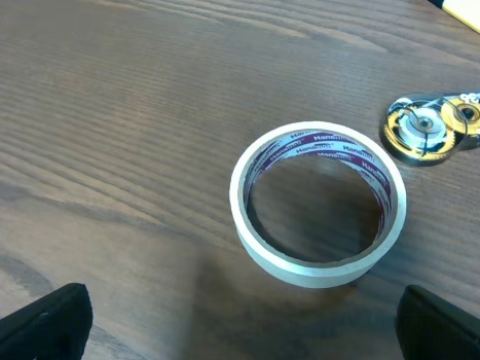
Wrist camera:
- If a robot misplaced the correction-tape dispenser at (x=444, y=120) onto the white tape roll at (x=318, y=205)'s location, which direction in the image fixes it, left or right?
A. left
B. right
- B. right
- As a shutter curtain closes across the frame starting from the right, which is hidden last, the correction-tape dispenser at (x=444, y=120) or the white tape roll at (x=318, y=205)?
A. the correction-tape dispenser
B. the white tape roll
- B. the white tape roll
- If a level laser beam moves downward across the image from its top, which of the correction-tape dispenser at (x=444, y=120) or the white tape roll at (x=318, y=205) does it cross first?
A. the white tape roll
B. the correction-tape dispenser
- B. the correction-tape dispenser
